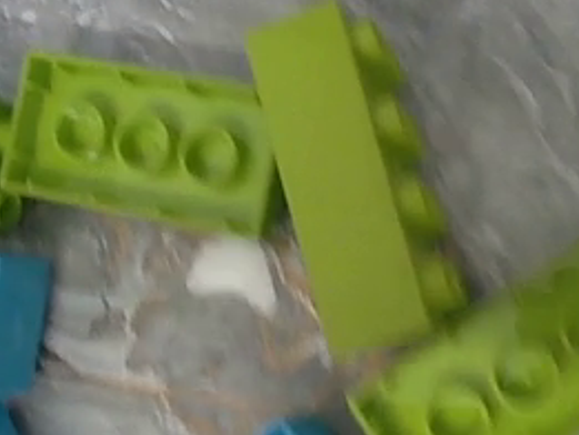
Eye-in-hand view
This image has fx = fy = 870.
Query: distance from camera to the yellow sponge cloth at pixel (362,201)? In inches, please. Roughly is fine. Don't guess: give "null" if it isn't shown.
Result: null
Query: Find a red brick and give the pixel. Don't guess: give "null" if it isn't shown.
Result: null
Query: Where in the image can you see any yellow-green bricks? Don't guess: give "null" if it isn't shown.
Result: (520,371)
